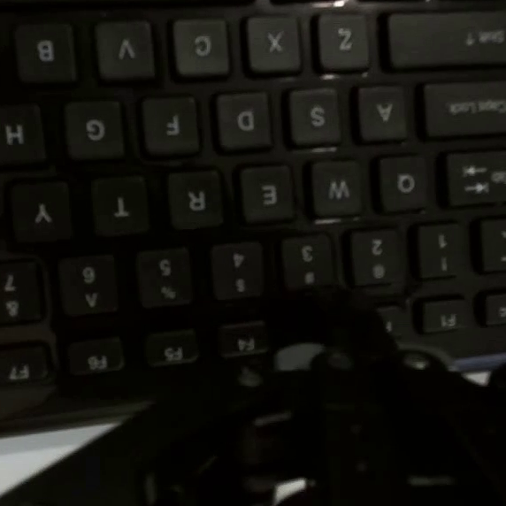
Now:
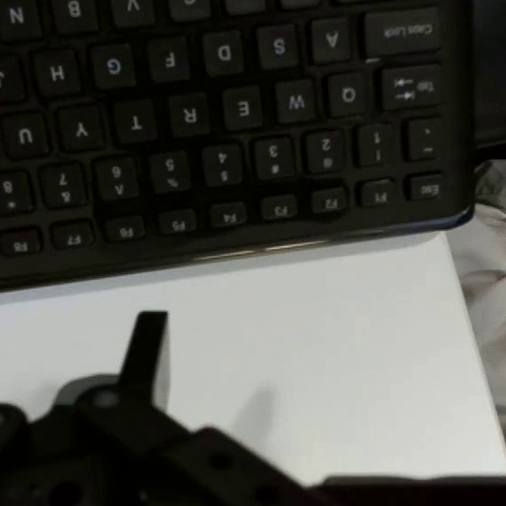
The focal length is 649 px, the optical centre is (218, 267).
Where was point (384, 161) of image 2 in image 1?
[451, 272]
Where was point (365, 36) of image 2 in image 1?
[425, 111]
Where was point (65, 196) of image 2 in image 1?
[10, 308]
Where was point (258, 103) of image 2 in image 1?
[288, 189]
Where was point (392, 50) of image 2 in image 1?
[459, 131]
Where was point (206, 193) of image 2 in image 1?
[214, 308]
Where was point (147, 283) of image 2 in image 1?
hidden
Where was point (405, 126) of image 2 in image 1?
[476, 228]
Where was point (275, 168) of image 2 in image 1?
[309, 277]
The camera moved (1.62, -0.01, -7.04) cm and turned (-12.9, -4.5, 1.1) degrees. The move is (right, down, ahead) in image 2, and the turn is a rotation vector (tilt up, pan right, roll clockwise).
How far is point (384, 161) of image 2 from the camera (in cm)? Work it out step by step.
Same point in image 1: (451, 272)
Lens distortion: small
With the camera's turn undone = (451, 272) rotated by (12.9, 4.5, -1.1) degrees = (516, 116)
Disparity in x = 516 - 384 = 132 px
Pixels from centre = 516 - 218 = 298 px
Depth = (focal length × move right - pixels from centre × move ahead) / disparity = (649 × 1.62 - 298 × (-7.04)) / 132 = (1051.38 - (-2097.92)) / 132 = 3149.3 / 132 = 23.9 cm
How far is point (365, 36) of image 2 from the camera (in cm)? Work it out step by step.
Same point in image 1: (425, 111)
Lens distortion: small
With the camera's turn undone = (425, 111) rotated by (12.9, 4.5, -1.1) degrees = (499, -68)
Disparity in x = 499 - 365 = 134 px
Pixels from centre = 499 - 218 = 281 px
Depth = (focal length × move right - pixels from centre × move ahead) / disparity = (649 × 1.62 - 281 × (-7.04)) / 134 = (1051.38 - (-1978.24)) / 134 = 3029.62 / 134 = 22.6 cm
